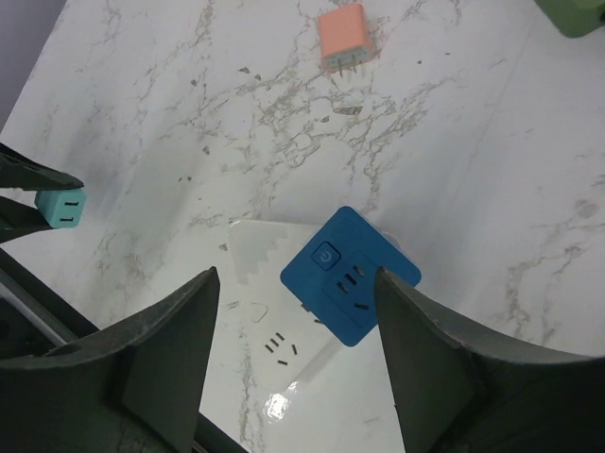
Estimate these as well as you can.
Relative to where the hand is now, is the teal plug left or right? left
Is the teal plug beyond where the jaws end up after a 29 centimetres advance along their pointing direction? no
